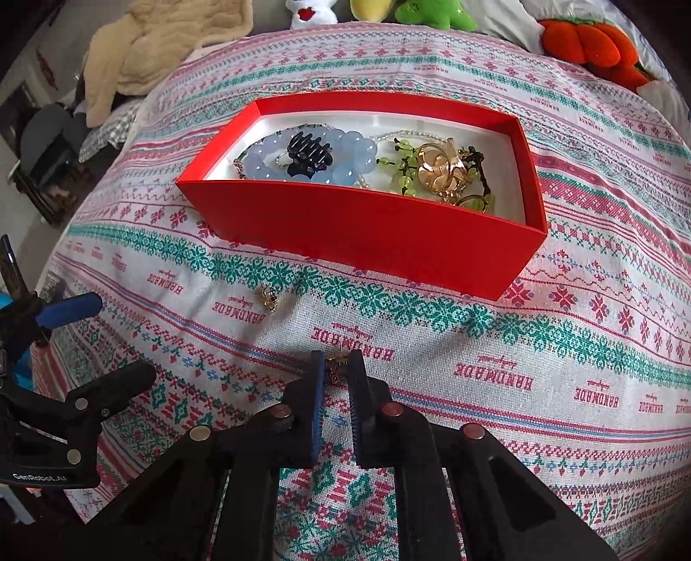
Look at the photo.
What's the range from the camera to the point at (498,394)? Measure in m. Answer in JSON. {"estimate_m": 0.098}
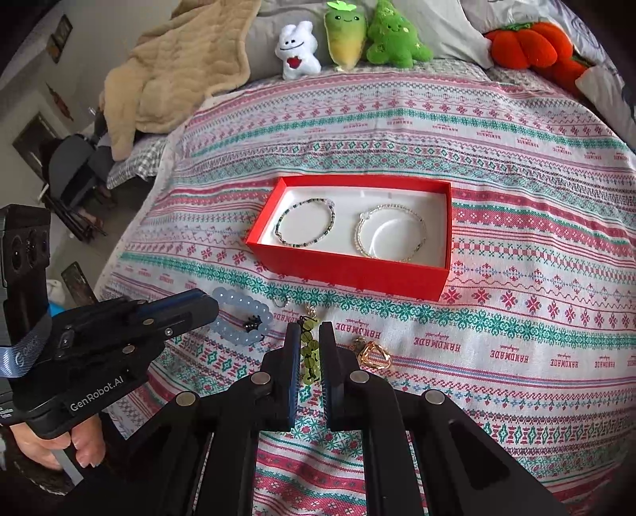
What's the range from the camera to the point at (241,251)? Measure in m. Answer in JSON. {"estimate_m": 0.278}
